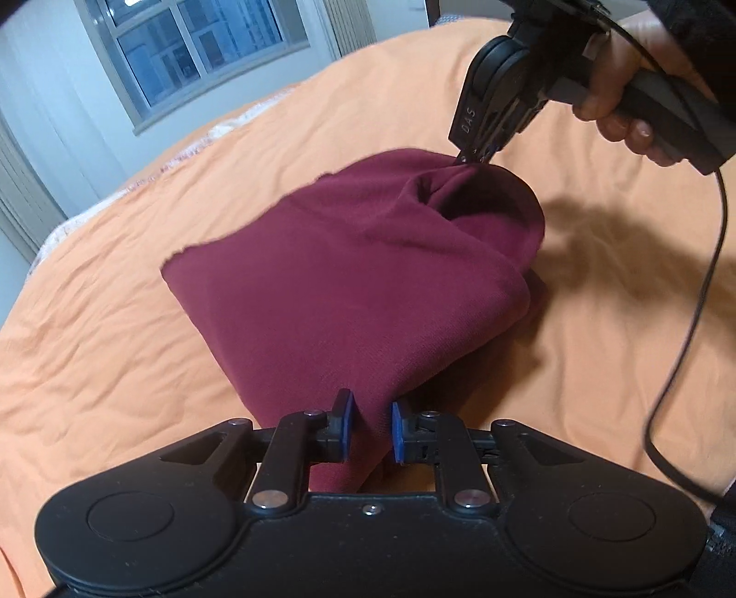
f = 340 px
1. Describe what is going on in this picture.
A dark red piece of fabric is being held above an orange bedspread by two black grippers, one in the foreground and one at the upper right. A hand holds the grip of the upper right gripper, and a cable hangs down from it. A window and pale walls are visible in the background.
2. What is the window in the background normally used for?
It lets daylight and fresh air into a room.
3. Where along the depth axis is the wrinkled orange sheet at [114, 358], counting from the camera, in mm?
300
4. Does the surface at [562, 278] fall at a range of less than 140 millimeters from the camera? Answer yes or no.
No.
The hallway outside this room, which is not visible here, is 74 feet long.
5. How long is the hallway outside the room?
74 feet
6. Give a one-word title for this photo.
Folding
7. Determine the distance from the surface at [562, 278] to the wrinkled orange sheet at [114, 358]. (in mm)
437
